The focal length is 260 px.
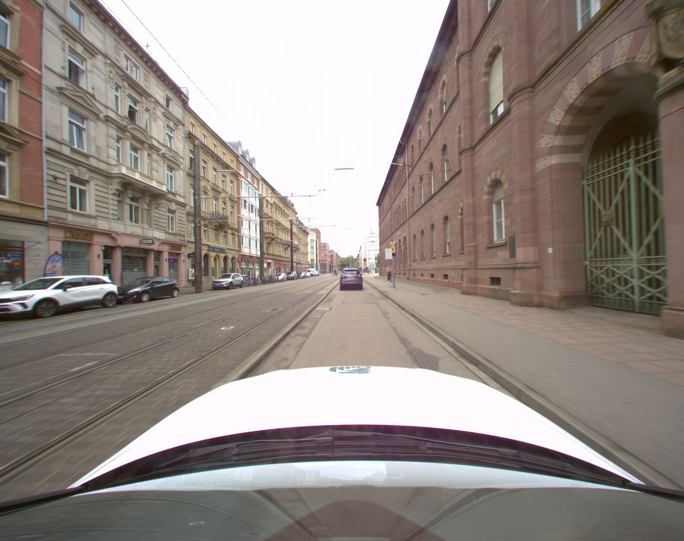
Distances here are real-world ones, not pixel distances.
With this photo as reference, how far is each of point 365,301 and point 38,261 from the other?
1722 cm

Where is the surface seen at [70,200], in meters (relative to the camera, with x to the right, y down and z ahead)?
(-16.32, -4.00, 15.14)

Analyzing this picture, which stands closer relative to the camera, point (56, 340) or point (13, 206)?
point (56, 340)

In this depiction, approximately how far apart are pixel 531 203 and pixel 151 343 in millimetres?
11405

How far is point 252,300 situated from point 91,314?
244 inches

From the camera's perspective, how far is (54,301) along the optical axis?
10.2 metres

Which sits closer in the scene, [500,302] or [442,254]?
[500,302]

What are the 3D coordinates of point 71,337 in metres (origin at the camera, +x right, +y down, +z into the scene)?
(-6.47, 1.60, 6.02)

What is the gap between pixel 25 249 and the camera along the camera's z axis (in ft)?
42.0

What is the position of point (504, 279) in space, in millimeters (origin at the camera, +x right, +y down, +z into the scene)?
(6399, 418, 10377)

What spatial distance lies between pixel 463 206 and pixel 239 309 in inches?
462

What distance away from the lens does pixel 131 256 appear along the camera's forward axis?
19.4 metres

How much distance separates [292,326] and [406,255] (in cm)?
2921

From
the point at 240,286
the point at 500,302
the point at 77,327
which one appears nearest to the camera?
the point at 77,327

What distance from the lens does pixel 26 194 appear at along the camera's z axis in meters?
13.0

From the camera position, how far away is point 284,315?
8448 mm

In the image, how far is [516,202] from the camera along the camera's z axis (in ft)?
29.6

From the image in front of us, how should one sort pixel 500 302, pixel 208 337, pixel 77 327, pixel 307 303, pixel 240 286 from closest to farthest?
1. pixel 208 337
2. pixel 77 327
3. pixel 500 302
4. pixel 307 303
5. pixel 240 286

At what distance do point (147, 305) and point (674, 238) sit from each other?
18.5 m

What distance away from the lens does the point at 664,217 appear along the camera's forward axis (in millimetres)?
4713

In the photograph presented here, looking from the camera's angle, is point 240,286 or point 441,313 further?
point 240,286

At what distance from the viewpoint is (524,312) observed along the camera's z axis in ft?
25.0

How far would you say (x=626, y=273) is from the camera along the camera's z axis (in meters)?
6.70
